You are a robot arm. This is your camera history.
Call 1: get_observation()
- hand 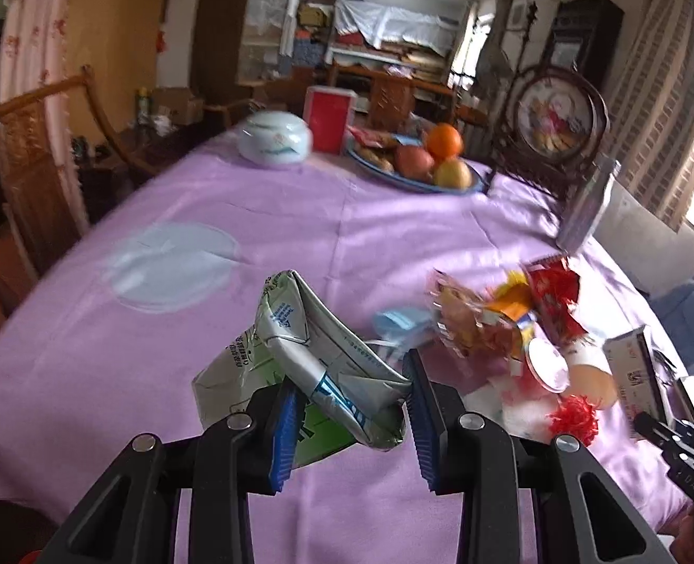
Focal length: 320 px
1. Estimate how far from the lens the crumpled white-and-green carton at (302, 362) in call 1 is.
10.0 centimeters
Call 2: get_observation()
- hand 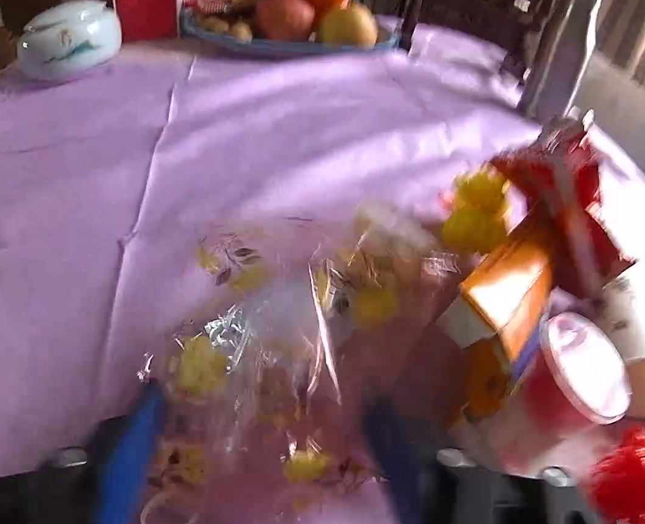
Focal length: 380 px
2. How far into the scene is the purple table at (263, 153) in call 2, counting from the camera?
24.9 centimeters
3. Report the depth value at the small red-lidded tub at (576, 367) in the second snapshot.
12.1 centimeters
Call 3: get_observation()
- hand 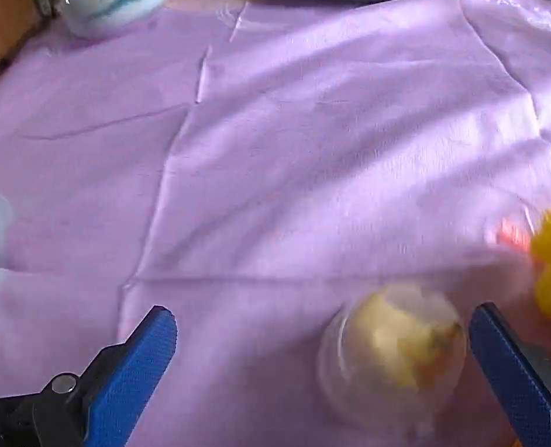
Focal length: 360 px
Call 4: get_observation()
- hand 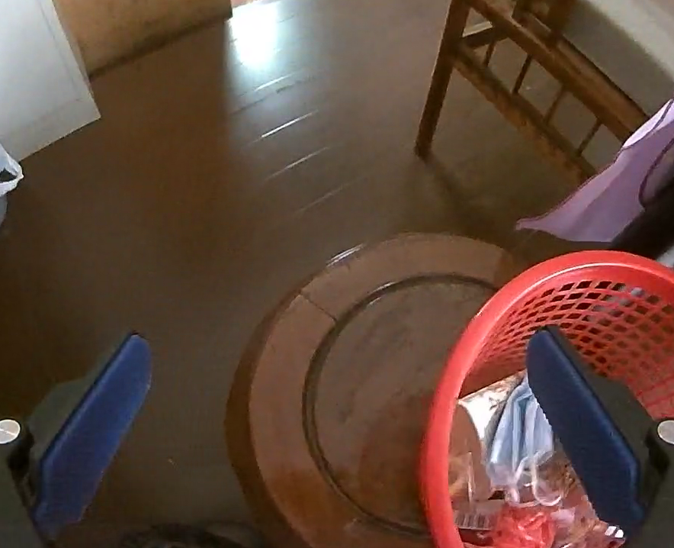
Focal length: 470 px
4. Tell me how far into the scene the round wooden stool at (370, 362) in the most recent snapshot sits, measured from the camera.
39.1 centimeters
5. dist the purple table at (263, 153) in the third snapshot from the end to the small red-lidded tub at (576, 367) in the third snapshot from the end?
22.2 centimeters
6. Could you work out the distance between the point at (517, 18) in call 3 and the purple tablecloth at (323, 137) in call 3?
29.9 centimeters
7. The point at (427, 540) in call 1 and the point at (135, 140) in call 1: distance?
234.5 centimeters
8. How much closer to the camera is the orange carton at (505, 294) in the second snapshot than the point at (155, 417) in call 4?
59.8 centimeters
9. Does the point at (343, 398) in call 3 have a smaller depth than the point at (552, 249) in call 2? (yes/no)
yes
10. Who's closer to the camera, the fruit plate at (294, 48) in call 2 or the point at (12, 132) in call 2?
the point at (12, 132) in call 2
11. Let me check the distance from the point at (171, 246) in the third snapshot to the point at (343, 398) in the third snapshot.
10.5 centimeters
